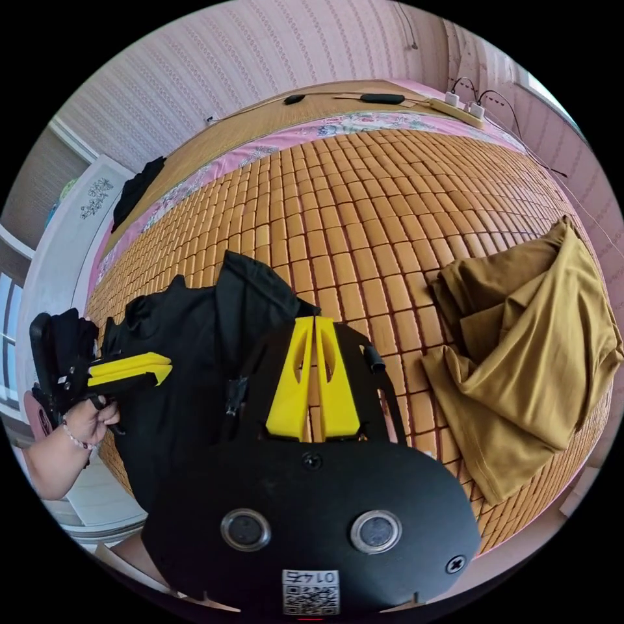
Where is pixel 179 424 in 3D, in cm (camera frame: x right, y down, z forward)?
(-19.1, 15.1, 19.3)

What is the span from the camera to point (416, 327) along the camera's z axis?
0.15 m

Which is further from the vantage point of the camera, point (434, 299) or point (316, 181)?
point (316, 181)

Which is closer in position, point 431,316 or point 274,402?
point 274,402

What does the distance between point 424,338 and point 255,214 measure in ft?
0.91

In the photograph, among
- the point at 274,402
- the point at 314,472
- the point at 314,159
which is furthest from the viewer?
the point at 314,159

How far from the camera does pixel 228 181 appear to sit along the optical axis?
300mm

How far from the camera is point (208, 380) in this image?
0.20 metres

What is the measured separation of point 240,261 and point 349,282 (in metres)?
0.14

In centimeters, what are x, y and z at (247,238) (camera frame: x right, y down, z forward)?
(-9.1, -11.2, 23.3)

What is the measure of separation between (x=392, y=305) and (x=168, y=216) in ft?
1.87

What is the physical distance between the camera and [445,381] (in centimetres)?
12.7

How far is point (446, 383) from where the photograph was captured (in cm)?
12.7

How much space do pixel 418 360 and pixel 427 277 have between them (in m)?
0.08

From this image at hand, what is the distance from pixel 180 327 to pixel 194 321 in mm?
30

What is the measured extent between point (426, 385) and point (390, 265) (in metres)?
0.12

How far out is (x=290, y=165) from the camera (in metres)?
0.26

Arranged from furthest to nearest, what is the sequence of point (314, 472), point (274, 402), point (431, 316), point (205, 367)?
1. point (205, 367)
2. point (431, 316)
3. point (274, 402)
4. point (314, 472)

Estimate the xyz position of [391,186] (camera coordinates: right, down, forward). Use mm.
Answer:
(110, -182, 199)

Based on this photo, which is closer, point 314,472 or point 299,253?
point 314,472

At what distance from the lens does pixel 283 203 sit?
0.24 metres

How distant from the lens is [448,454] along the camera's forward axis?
11.4 centimetres

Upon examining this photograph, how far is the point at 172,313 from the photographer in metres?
0.22
